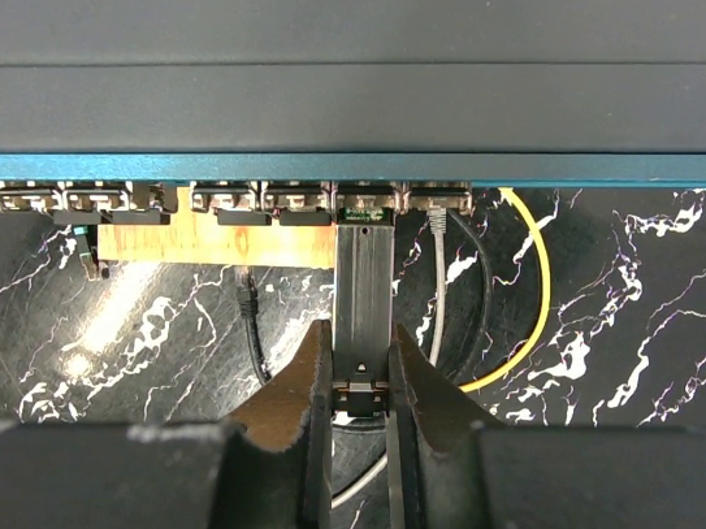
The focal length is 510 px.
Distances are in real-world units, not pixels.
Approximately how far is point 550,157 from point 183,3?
7.2 cm

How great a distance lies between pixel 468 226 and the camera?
0.41m

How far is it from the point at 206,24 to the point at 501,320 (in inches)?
14.59

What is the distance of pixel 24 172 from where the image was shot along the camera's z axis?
0.10 meters

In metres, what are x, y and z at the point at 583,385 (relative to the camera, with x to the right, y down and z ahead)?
(0.195, 0.102, 0.423)

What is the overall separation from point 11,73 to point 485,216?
1.185ft

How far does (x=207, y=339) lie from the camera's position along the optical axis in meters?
0.42

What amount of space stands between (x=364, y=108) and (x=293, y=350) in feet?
1.15

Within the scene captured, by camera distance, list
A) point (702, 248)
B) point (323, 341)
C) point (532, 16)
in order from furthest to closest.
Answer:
point (702, 248) > point (323, 341) > point (532, 16)

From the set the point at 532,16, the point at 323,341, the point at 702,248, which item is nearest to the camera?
the point at 532,16

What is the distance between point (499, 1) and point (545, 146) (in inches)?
1.07

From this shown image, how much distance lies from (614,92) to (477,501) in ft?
0.27

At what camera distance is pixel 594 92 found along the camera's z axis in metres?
0.09

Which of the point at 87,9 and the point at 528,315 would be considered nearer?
the point at 87,9

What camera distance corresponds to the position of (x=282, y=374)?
0.10 metres

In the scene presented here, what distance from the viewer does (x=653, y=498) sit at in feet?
0.10

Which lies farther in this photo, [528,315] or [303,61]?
[528,315]

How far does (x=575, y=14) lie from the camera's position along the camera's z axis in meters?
0.09

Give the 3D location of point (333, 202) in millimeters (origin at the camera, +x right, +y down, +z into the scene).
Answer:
(-4, -12, 102)

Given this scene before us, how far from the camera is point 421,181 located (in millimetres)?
96

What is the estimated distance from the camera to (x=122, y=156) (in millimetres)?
95

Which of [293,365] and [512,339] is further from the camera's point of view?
[512,339]

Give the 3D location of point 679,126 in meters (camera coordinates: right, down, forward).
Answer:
(0.059, -0.025, 0.090)
